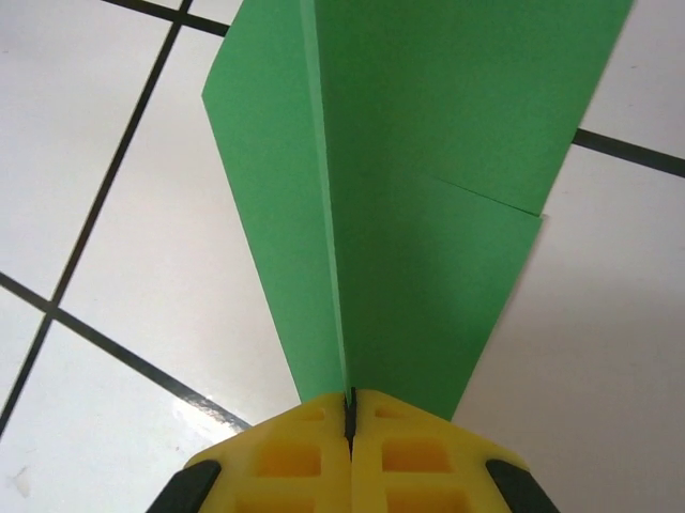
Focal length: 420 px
**How far sideways must you move the gripper to be aligned with the green sheet seen at x=393, y=134, in centimetres?**
right 1.1cm

**Work out whether, in its camera frame, the gripper shifts up or down to point straight at the green sheet seen at x=393, y=134.**
up

**How far back from the lens is the green sheet seen at x=393, y=134, in centimetres?**
10.7cm

